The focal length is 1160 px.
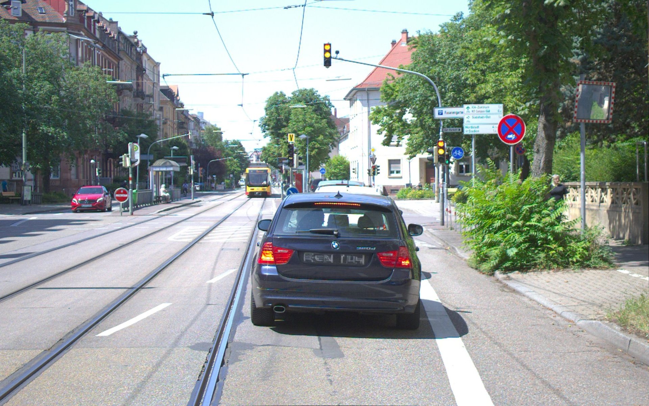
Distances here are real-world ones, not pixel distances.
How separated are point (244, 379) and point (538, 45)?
42.8ft

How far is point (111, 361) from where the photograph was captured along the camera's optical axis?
9992 millimetres

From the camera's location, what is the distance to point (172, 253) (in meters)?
25.0

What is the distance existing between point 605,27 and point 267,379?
16917mm

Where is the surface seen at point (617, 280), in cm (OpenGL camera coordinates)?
(473, -130, -1855)

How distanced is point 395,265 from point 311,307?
0.91m

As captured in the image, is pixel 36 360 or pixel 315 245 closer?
pixel 36 360

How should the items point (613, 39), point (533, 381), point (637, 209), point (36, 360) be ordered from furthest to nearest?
point (637, 209), point (613, 39), point (36, 360), point (533, 381)

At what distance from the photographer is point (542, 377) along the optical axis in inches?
373

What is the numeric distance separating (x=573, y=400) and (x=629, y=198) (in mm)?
20140

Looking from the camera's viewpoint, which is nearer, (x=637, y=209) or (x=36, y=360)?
(x=36, y=360)

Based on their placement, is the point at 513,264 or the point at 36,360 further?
the point at 513,264

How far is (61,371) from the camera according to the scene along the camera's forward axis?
941 centimetres

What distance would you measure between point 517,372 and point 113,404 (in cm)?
353

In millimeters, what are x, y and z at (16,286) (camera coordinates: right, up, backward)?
(-4579, -1299, -17314)

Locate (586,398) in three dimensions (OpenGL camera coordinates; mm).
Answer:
(1988, -1489, -8723)

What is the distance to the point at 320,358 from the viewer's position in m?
10.2

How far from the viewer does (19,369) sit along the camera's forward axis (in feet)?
31.7

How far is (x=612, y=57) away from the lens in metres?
23.5

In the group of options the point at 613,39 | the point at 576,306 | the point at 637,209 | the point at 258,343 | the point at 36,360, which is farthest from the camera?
the point at 637,209

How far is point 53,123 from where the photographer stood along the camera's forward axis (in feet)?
257

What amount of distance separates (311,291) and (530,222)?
1026 centimetres

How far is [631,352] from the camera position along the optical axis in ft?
36.6
